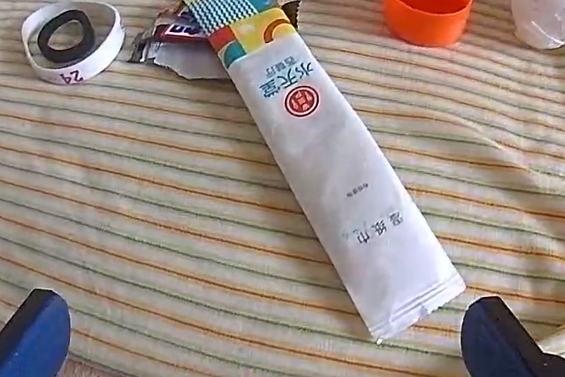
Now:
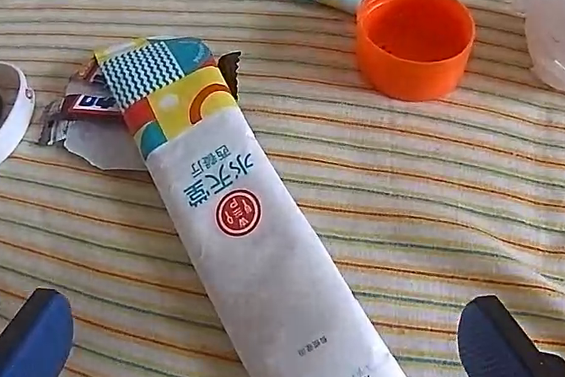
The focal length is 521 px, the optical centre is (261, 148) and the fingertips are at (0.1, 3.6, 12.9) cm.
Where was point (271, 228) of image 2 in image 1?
[326, 111]
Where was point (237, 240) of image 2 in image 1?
[300, 119]
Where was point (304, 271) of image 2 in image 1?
[351, 141]
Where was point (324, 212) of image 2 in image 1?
[360, 112]
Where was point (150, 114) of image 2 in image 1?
[232, 36]
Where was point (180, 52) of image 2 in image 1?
out of view
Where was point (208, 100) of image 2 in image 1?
[278, 28]
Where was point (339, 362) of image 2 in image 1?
[377, 202]
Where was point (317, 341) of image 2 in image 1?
[361, 186]
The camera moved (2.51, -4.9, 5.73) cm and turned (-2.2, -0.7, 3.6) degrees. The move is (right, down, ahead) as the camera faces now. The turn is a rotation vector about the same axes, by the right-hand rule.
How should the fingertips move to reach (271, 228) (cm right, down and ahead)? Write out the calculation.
Same point in image 1: (326, 111)
Lens distortion: small
With the camera's turn undone = (326, 111) rotated by (2.2, 0.7, -3.6) degrees = (330, 87)
Parallax in y = 87 − 228 = -141 px
Pixels from centre = 87 − 148 = -61 px
Depth = (focal length × move down − pixels from centre × move ahead) / parallax = (521 × (-4.9) − (-61) × 5.73) / (-141) = (-2552.9 − (-349.53)) / (-141) = -2203.37 / (-141) = 15.6 cm
Right of the camera = (x − centre x) × depth / focal length = (271 − 261) × 15.6 / 521 = 0.3 cm
Down from the camera = (y − centre y) × depth / focal length = (228 − 148) × 15.6 / 521 = 2.4 cm
Offset = (right, down, depth) − fingertips = (0.3, 2.4, 15.6) − (0.1, 3.6, 12.9) = (0.2, -1.2, 2.7) cm
Would the fingertips close on that exact spot? no
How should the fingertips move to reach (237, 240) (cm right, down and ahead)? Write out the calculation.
Same point in image 1: (300, 119)
Lens distortion: small
With the camera's turn undone = (300, 119) rotated by (2.2, 0.7, -3.6) degrees = (304, 96)
Parallax in y = 96 − 240 = -144 px
Pixels from centre = 96 − 148 = -52 px
Depth = (focal length × move down − pixels from centre × move ahead) / parallax = (521 × (-4.9) − (-52) × 5.73) / (-144) = (-2552.9 − (-297.96)) / (-144) = -2254.94 / (-144) = 15.7 cm
Right of the camera = (x − centre x) × depth / focal length = (237 − 261) × 15.7 / 521 = -0.7 cm
Down from the camera = (y − centre y) × depth / focal length = (240 − 148) × 15.7 / 521 = 2.8 cm
Offset = (right, down, depth) − fingertips = (-0.7, 2.8, 15.7) − (0.1, 3.6, 12.9) = (-0.8, -0.8, 2.8) cm
Would the fingertips close on that exact spot? no
